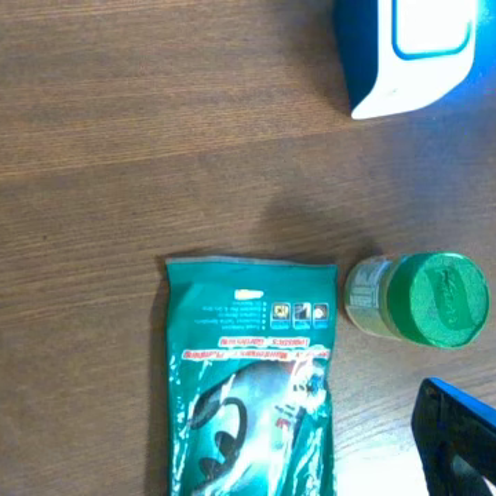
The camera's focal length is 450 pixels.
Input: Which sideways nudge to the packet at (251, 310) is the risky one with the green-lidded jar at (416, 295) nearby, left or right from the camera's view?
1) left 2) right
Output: 2) right
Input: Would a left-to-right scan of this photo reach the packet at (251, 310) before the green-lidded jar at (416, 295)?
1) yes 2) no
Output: 1) yes
